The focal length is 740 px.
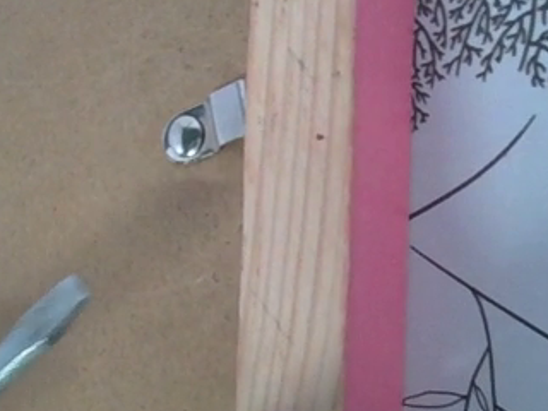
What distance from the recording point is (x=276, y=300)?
86mm

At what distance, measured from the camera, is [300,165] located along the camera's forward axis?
0.086m

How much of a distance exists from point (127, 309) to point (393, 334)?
0.133 feet

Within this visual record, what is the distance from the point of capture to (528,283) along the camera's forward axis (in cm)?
9.1

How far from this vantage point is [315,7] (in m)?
0.086

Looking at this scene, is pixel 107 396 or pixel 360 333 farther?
pixel 107 396

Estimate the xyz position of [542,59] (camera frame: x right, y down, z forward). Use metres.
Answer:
(0.033, -0.018, 0.093)

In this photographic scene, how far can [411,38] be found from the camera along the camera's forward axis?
10.1cm

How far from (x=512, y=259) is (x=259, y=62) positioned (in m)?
0.040

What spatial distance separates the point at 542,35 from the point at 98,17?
0.214 feet

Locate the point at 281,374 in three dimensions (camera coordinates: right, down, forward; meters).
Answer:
(0.001, 0.020, 0.085)

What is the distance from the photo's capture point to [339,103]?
84 millimetres

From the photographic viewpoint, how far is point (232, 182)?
0.102m

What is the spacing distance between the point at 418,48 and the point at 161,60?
37 mm

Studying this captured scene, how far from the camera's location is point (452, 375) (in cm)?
9.5

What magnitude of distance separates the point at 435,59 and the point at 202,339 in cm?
5.0

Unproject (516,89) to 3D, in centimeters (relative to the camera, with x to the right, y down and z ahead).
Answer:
(3.0, -1.4, 9.4)

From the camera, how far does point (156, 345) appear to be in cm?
10.6

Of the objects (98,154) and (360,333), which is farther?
(98,154)

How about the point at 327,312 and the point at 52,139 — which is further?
the point at 52,139
